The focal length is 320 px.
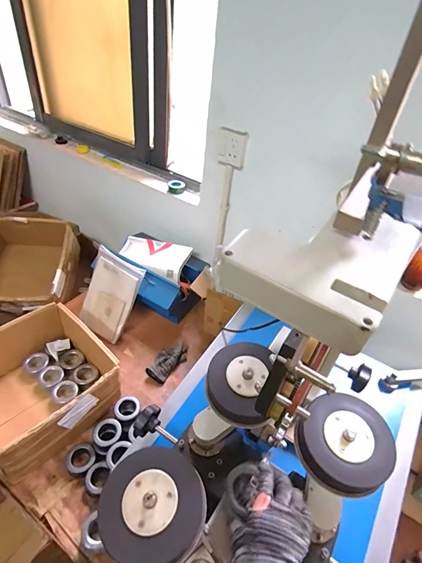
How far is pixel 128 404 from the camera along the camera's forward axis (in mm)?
876

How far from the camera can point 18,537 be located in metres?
0.902

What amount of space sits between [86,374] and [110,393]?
0.154m

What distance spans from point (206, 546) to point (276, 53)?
1.031 meters

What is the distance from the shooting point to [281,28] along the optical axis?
766 mm

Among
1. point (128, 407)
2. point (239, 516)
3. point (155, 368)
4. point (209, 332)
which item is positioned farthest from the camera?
point (209, 332)

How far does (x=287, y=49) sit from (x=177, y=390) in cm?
88.1

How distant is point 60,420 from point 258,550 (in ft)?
1.711

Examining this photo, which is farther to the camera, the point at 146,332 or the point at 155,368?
the point at 146,332

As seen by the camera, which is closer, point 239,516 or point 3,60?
point 239,516

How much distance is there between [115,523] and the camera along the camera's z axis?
40.0cm

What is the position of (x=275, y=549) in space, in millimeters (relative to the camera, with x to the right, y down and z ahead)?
(79, 329, 392)

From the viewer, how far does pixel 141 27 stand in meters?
0.994

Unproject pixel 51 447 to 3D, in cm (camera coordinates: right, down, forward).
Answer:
(-38.1, 39.7, 76.4)

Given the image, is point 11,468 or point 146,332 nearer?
point 11,468

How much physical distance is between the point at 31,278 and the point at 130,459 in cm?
112.3

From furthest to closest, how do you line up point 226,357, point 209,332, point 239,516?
1. point 209,332
2. point 226,357
3. point 239,516

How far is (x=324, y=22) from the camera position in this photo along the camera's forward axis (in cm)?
76.6

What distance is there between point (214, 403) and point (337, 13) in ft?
2.988

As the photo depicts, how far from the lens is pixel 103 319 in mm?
1118

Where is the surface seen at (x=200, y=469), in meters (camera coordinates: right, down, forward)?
(-0.020, 0.337, 0.574)

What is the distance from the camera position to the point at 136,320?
1.120m

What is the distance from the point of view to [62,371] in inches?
37.13
